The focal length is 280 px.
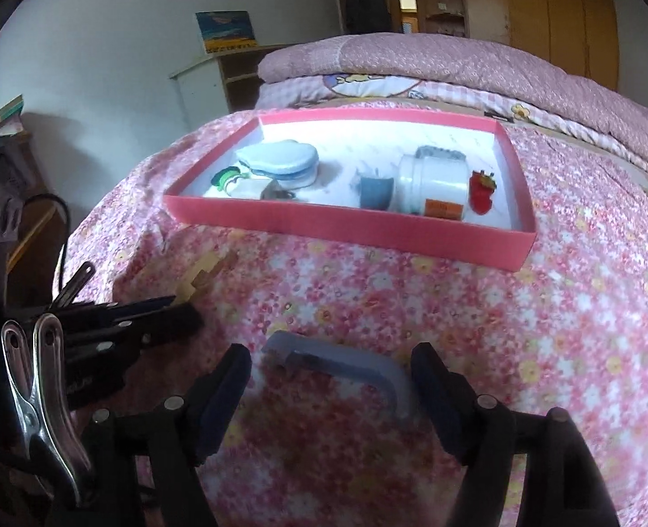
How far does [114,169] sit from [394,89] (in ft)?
4.20

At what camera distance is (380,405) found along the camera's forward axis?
10.8cm

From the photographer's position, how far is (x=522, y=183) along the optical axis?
144 mm

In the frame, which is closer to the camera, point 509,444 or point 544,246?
point 509,444

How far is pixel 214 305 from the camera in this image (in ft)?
0.53

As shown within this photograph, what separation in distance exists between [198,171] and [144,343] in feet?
0.62

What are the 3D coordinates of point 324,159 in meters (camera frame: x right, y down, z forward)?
(0.000, -0.098, 0.249)

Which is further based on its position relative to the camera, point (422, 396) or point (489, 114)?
point (489, 114)

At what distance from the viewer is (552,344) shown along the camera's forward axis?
0.342 feet

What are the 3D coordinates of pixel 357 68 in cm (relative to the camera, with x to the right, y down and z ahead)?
(8.2, -51.4, 59.1)

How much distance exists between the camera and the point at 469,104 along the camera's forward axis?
52.4cm

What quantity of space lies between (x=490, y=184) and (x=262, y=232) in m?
0.17

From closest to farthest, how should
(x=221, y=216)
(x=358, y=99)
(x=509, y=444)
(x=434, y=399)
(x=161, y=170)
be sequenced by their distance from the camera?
(x=509, y=444)
(x=434, y=399)
(x=221, y=216)
(x=161, y=170)
(x=358, y=99)

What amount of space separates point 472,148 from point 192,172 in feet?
0.91

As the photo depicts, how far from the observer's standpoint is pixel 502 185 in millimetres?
185

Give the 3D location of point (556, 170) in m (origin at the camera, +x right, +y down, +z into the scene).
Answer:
(0.287, -0.121, 0.237)

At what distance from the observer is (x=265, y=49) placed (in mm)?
1190

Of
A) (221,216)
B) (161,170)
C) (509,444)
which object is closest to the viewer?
(509,444)

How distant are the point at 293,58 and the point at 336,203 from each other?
0.72m

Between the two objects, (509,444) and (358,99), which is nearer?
(509,444)

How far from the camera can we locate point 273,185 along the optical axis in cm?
19.4

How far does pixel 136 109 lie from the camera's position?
998 mm

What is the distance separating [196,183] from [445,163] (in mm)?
222
